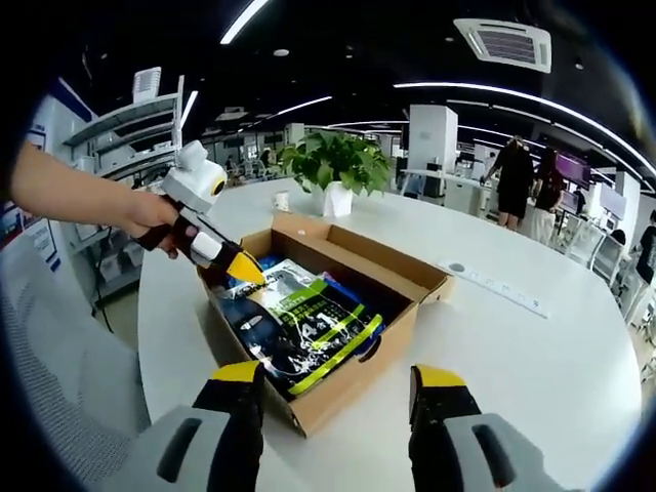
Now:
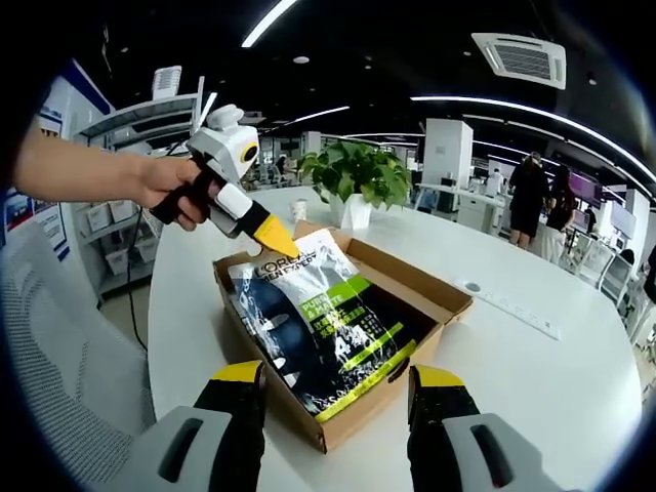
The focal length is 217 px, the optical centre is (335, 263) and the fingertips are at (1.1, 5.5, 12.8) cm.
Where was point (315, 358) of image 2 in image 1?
[285, 342]
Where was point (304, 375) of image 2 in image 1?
[276, 357]
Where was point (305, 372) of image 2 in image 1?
[277, 354]
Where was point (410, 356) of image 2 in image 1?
[381, 334]
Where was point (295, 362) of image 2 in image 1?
[269, 348]
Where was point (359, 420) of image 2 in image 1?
[335, 401]
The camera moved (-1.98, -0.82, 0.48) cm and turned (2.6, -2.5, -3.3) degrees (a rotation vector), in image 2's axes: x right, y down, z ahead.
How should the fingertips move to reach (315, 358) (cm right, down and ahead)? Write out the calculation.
Same point in image 1: (285, 342)
Lens distortion: too large to triangulate
Estimated depth ≈ 16.9 cm
Right of the camera ≈ -1.7 cm
Down from the camera ≈ 7.9 cm
From the fingertips = (right, down, depth) − fingertips = (-1.7, 7.9, 16.9) − (1.1, 5.5, 12.8) = (-2.8, 2.4, 4.1) cm
If I closed now, would that point be between the fingertips? no
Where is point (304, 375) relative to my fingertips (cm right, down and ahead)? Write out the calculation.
Same point in image 1: (276, 357)
Lens distortion: too large to triangulate
Estimated depth ≈ 15.9 cm
Right of the camera ≈ -2.5 cm
Down from the camera ≈ 9.2 cm
From the fingertips = (right, down, depth) − fingertips = (-2.5, 9.2, 15.9) − (1.1, 5.5, 12.8) = (-3.6, 3.7, 3.1) cm
If I closed now, would that point be between the fingertips? no
